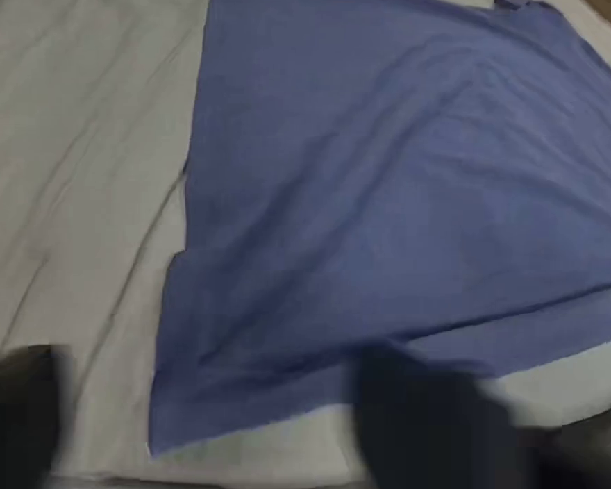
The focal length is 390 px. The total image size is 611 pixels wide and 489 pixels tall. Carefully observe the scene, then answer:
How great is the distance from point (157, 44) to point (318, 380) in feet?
1.058

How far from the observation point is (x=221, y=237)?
0.779 ft

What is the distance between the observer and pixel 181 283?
0.219 m

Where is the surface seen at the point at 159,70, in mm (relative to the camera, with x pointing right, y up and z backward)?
(-124, 152, -305)

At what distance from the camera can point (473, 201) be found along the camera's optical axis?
0.974 ft

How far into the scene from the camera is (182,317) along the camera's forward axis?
21.0cm

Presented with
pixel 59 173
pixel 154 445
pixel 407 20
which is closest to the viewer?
pixel 154 445

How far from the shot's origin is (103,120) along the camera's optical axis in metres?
0.266

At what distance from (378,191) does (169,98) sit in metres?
0.180

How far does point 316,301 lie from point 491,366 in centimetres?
12.1

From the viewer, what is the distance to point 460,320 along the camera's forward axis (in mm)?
246

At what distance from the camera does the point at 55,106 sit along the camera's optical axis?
10.38 inches

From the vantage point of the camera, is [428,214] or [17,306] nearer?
[17,306]

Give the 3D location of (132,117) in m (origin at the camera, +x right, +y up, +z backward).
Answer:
(-0.132, 0.097, -0.272)

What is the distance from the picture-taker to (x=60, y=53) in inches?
11.70

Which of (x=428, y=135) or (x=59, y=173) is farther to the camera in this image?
(x=428, y=135)

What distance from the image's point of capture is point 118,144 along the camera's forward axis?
257 mm

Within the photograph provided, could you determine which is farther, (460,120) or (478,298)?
(460,120)

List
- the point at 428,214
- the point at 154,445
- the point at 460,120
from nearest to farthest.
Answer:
the point at 154,445, the point at 428,214, the point at 460,120

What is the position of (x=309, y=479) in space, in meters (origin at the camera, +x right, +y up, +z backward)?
(0.008, -0.122, -0.187)

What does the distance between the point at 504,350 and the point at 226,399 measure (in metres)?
0.174

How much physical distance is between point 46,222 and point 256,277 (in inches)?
5.55

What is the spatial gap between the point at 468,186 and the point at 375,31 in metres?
0.217
